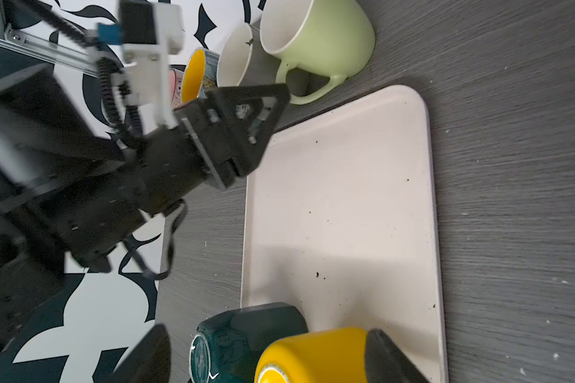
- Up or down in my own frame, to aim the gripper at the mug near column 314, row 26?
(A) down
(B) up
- B
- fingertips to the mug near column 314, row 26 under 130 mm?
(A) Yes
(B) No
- B
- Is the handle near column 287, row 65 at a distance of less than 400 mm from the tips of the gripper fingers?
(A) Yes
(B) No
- A
